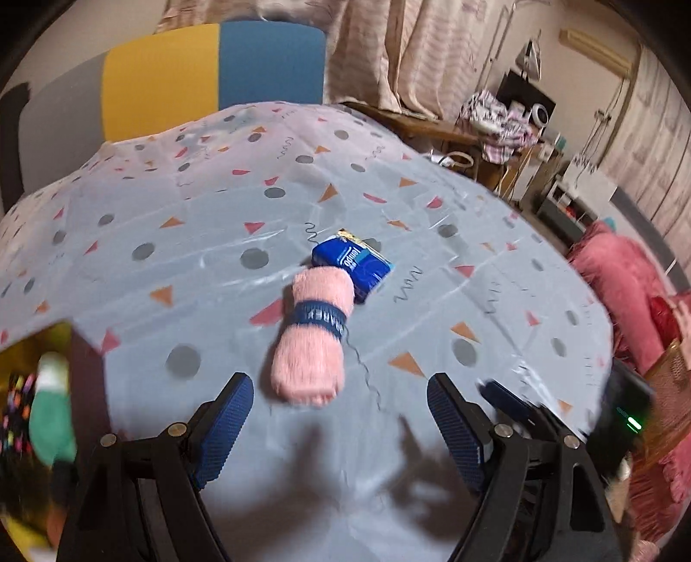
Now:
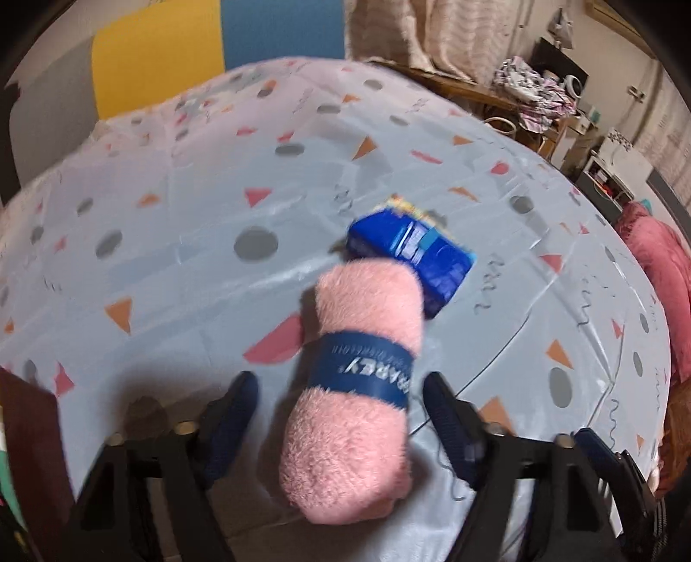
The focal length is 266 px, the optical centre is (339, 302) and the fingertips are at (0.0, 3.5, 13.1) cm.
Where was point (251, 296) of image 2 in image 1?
[253, 288]
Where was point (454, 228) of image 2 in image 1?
[386, 249]
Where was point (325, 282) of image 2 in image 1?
[298, 278]
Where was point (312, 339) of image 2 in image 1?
[289, 311]
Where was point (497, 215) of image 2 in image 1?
[424, 239]
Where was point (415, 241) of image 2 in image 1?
[352, 256]
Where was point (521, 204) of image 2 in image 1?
[446, 231]
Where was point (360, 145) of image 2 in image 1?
[325, 190]
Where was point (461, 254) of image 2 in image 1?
[383, 264]
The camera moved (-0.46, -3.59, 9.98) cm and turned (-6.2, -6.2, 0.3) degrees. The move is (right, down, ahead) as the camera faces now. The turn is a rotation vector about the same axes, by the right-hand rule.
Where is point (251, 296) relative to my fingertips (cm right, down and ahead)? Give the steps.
Match in image 1: (253, 288)
Lens distortion: small
Without the rotation = (253, 288) rotated by (6.2, 6.2, -0.3) degrees = (283, 260)
Disparity in y = 260 - 296 = -36 px
Pixels from centre = 260 - 302 = -42 px
Depth = (focal length × move down - pixels from centre × move ahead) / disparity = (266 × (-3.59) - (-42) × 9.98) / (-36) = (-954.94 - (-419.16)) / (-36) = -535.78 / (-36) = 14.9 cm
Right of the camera ≈ -5.1 cm
Down from the camera ≈ -0.3 cm
From the fingertips = (right, down, depth) - fingertips = (-5.1, -0.3, 14.9) - (0.0, 3.5, 13.1) = (-5.1, -3.8, 1.8) cm
Would closing now pinch that exact spot? no
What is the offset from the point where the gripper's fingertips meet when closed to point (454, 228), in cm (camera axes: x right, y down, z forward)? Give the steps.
Match in image 1: (386, 249)
Lens distortion: too large to triangulate
Depth by eye ≈ 20.0 cm
Right of the camera ≈ 9.5 cm
Down from the camera ≈ -6.1 cm
From the fingertips = (right, down, depth) - fingertips = (9.5, -6.1, 20.0) - (0.0, 3.5, 13.1) = (9.5, -9.6, 6.9) cm
Would closing now pinch that exact spot? no
